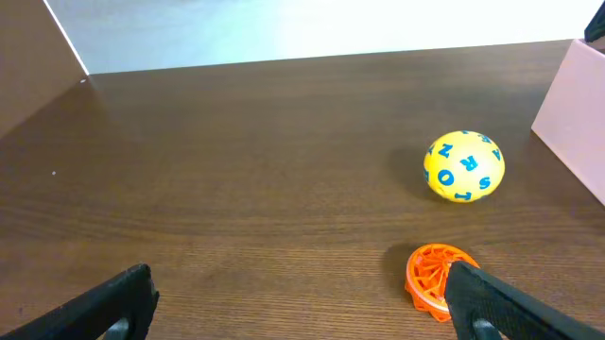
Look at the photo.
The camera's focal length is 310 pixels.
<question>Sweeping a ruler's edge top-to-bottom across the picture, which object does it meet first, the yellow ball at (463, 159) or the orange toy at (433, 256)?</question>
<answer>the yellow ball</answer>
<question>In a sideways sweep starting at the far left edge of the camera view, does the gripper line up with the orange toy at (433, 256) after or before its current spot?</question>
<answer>after</answer>
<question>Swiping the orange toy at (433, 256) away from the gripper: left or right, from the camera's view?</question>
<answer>right</answer>
